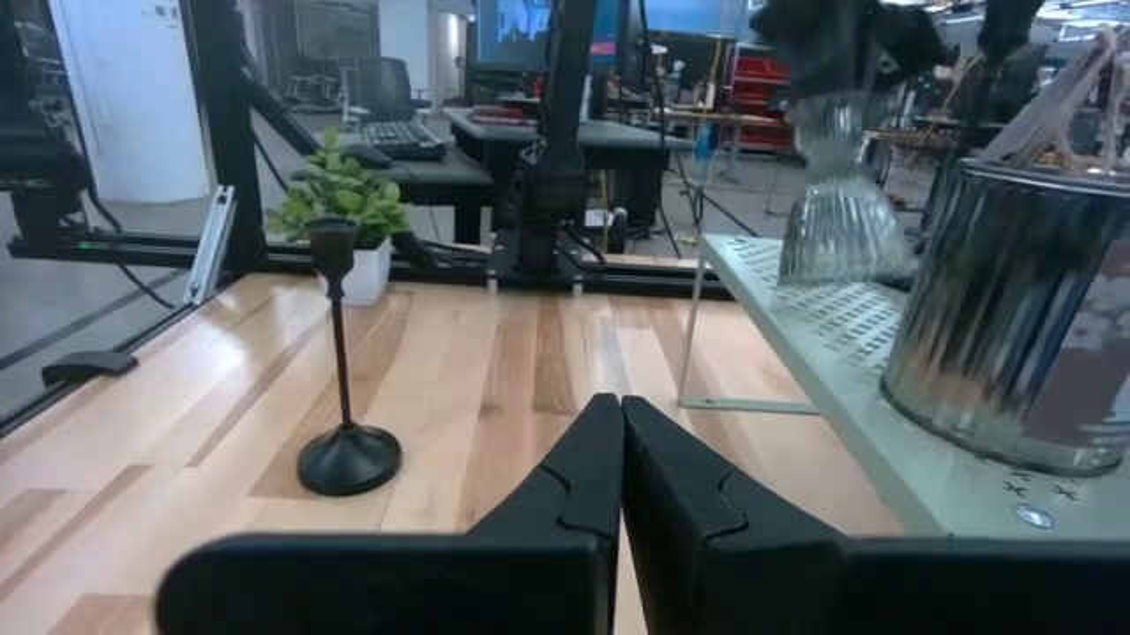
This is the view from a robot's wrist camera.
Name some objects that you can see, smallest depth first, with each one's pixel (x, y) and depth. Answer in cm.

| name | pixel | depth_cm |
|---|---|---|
| metal tin can | [1012, 341] | 17.8 |
| white metal shelf | [836, 341] | 27.0 |
| black candlestick holder | [350, 459] | 37.7 |
| potted green plant | [332, 182] | 57.9 |
| black keyboard | [396, 140] | 116.6 |

